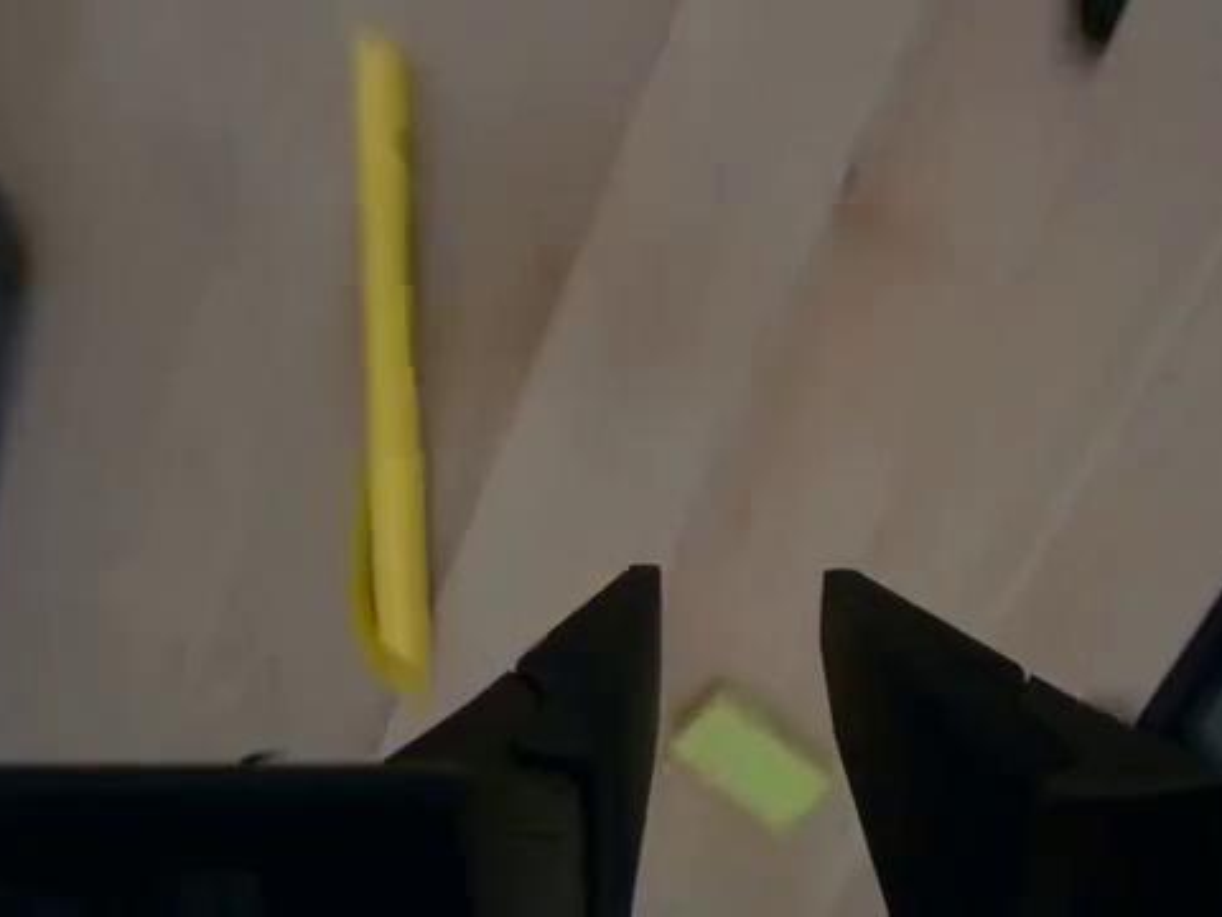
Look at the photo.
Question: What's the camera depth reading for the small stubby yellow eraser block?
(1) 48 centimeters
(2) 10 centimeters
(3) 22 centimeters
(4) 105 centimeters
Answer: 3

Question: Is the small stubby yellow eraser block small enough across to fit a 6 centimeters opening?
(1) No
(2) Yes
Answer: 2

